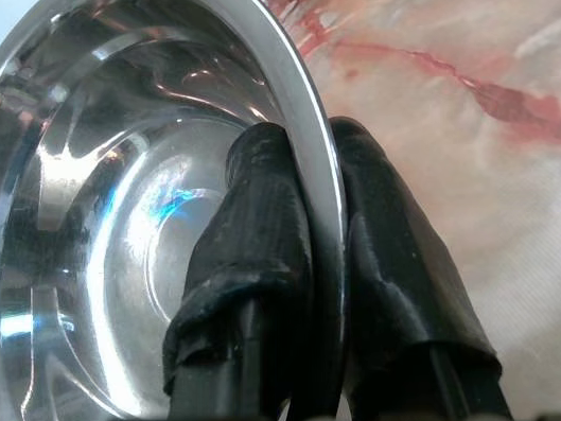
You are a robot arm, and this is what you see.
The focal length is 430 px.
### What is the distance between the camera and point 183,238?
roughly 0.136 m

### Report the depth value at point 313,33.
roughly 0.373 m

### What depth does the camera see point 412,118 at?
roughly 0.211 m

